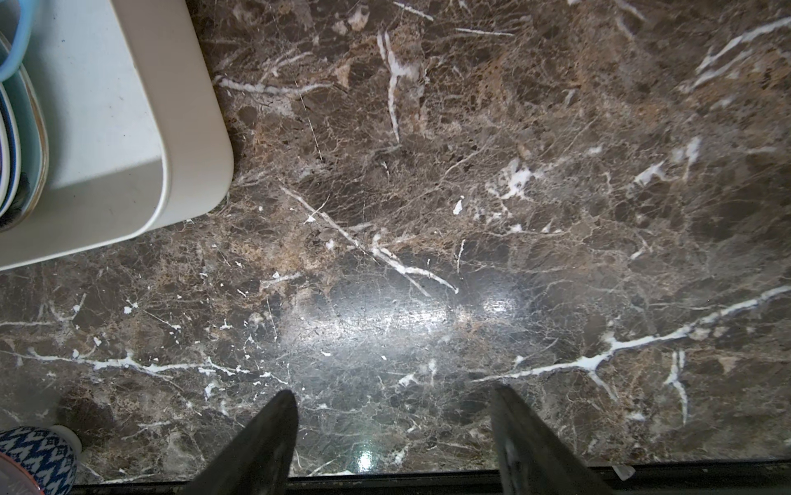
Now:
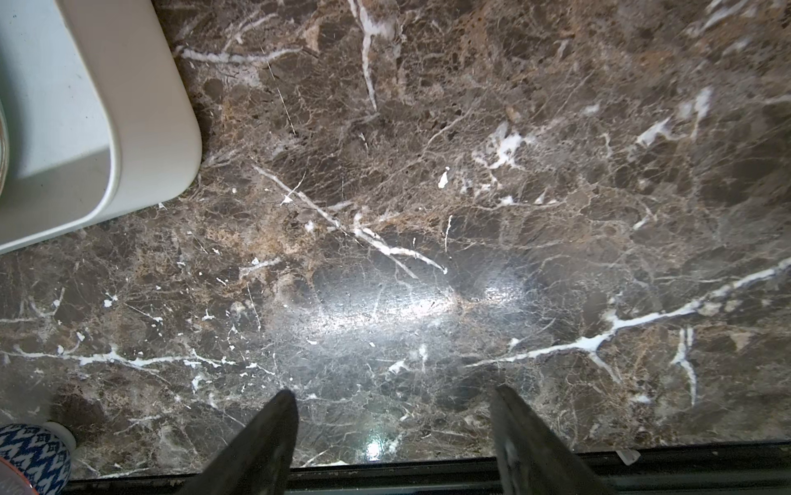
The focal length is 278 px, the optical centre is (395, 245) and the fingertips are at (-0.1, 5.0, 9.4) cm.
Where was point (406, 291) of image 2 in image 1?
[418, 308]
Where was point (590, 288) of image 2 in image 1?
[591, 311]
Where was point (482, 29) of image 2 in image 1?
[498, 76]
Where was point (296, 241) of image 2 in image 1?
[316, 257]
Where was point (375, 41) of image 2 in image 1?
[400, 81]
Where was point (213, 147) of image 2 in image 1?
[243, 168]
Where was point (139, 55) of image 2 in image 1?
[187, 84]
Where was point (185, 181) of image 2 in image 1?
[218, 198]
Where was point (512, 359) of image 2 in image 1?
[517, 376]
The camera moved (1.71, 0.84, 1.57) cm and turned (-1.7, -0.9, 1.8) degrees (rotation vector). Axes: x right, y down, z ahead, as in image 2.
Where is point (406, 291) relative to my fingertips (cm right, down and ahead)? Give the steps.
In image 1: (418, 308)
Lens distortion: small
Corrected for the turn = (418, 308) rotated by (1.7, 0.9, -1.8) degrees = (424, 299)
Shift in x = 424 - 406 = 18 px
Pixels from centre = 424 - 395 = 29 px
Depth = (focal length * move right - pixels from centre * move ahead) / shift = (278 * 1.71 - 29 * 1.57) / 18 = (475.38 - 45.53) / 18 = 429.85 / 18 = 23.9 cm
Right of the camera ~ 0.9 cm
Down from the camera ~ 3.7 cm
From the fingertips = (right, down, depth) - fingertips = (0.9, 3.7, 23.9) - (-0.1, 5.0, 9.4) = (1.0, -1.3, 14.5) cm
Between the fingers? no
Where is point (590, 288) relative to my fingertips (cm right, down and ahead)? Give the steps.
In image 1: (591, 311)
Lens distortion: small, but non-square pixels can throw off triangulation
Depth ~ 21.2 cm
Right of the camera ~ 14.9 cm
Down from the camera ~ 3.1 cm
From the fingertips = (right, down, depth) - fingertips = (14.9, 3.1, 21.2) - (-0.1, 5.0, 9.4) = (15.0, -1.9, 11.8) cm
Between the fingers? no
